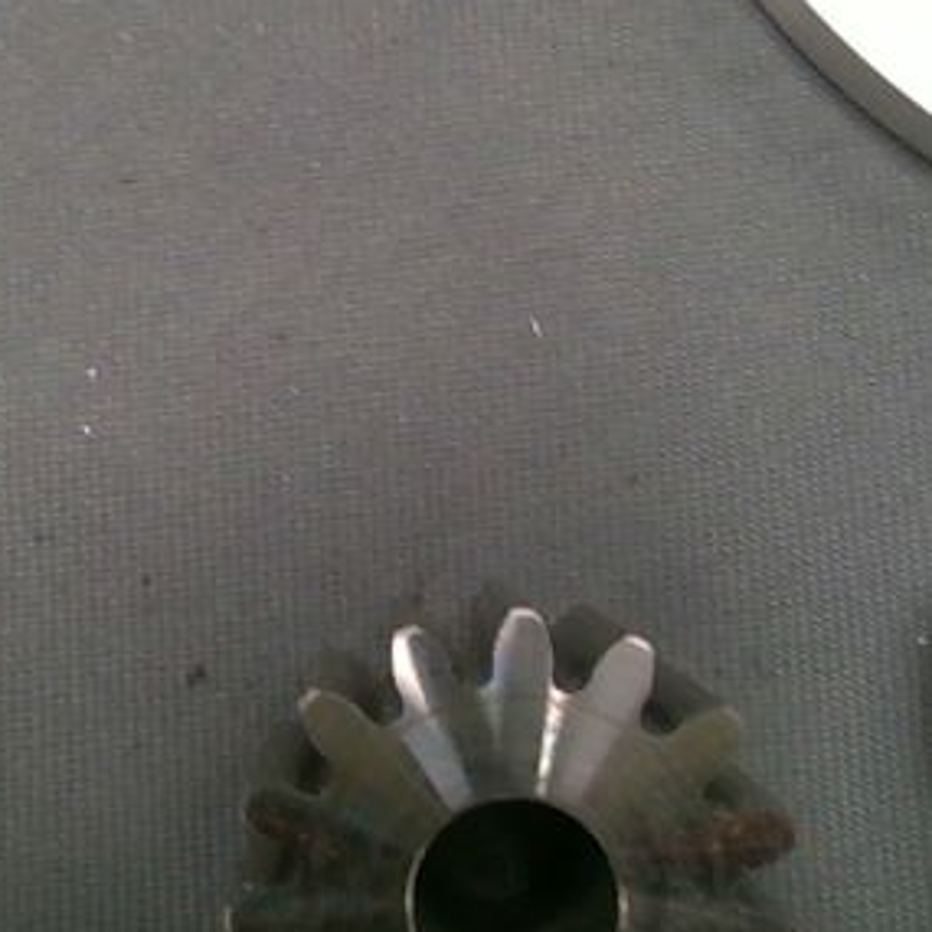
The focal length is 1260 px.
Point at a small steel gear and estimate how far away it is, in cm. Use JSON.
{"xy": [498, 900], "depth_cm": 8.8}
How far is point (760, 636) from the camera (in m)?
0.11
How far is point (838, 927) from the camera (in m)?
0.11
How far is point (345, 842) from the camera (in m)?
0.09
